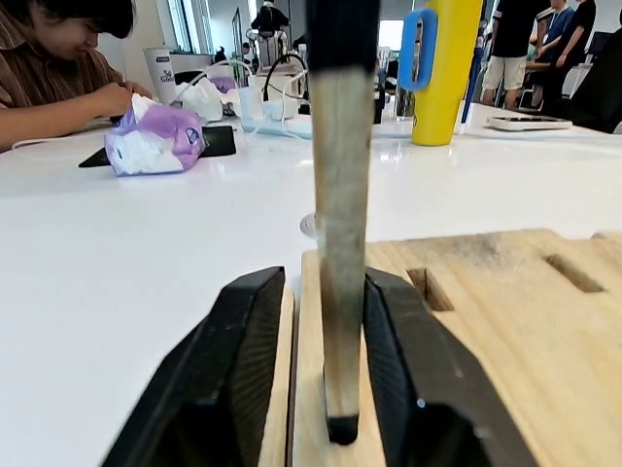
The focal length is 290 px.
<question>Based on this photo, what's the distance between the spot at (47, 367) and the spot at (595, 348), in cm? Leave out the unit.</question>
<answer>26.5</answer>
<question>Camera-to-spot at (350, 404) range, in cm? Leave out the unit.</question>
<answer>9.1</answer>
<question>Tell me how far into the scene the spot at (11, 138) sits, measured from the camera. Give it in cm. Leave out the unit.</question>
<answer>57.8</answer>
